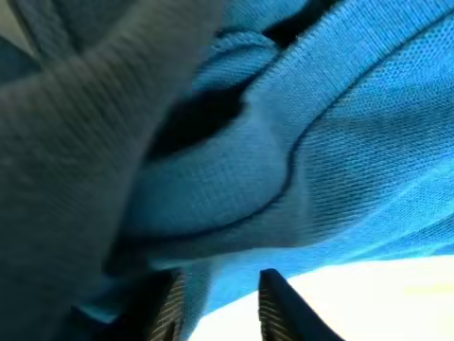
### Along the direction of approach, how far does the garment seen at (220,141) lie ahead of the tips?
About 0.012 meters

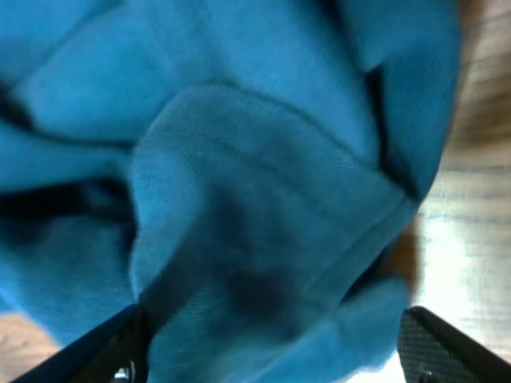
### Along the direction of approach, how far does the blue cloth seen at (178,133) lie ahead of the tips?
About 0.033 meters

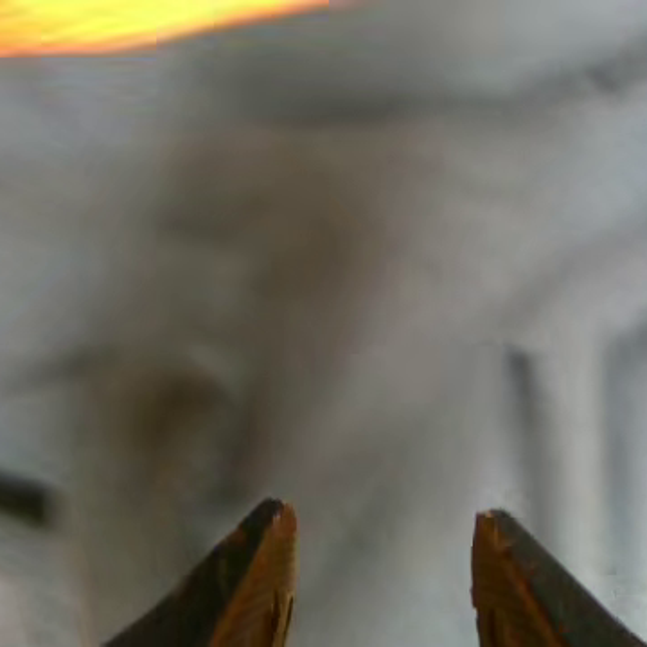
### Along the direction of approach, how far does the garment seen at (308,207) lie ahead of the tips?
About 0.105 meters

